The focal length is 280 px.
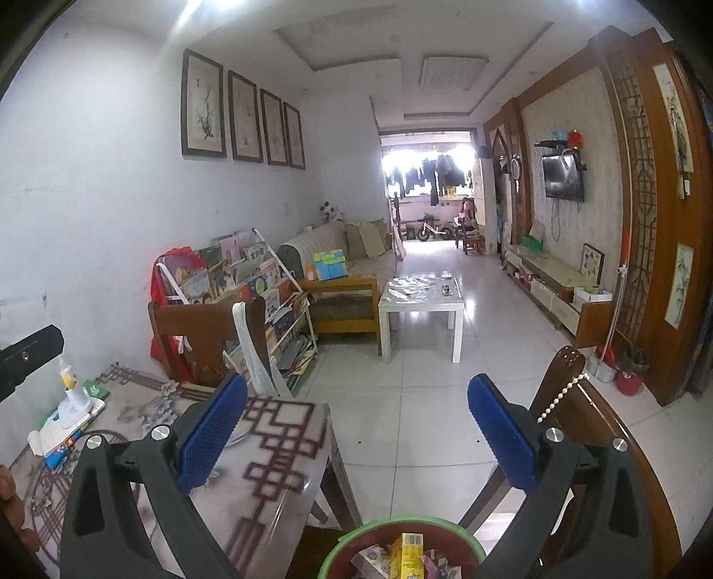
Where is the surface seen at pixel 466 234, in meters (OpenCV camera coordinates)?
(1.972, -1.200, 4.564)

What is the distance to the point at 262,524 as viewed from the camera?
27.1cm

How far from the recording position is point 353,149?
3051 millimetres

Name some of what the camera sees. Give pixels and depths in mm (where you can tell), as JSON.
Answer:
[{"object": "book rack", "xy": [250, 285], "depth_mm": 1500}, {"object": "bin", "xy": [346, 541]}]

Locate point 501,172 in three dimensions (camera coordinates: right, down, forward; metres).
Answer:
(2.316, -2.063, 3.610)

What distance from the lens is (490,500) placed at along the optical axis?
304 millimetres

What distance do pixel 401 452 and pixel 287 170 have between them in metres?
2.514

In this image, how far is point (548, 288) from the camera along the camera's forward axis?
80.39 inches

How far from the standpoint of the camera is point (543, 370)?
148.8 cm

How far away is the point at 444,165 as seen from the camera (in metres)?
4.760

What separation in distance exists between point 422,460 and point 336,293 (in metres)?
1.349

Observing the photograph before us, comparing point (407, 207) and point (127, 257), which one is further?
point (407, 207)

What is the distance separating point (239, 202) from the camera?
1.672 metres

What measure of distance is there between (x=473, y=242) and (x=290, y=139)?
3445 millimetres

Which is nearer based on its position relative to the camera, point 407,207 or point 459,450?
point 459,450

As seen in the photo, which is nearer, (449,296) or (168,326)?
(168,326)

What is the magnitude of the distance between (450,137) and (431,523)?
579.8cm

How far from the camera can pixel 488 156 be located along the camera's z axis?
12.296ft
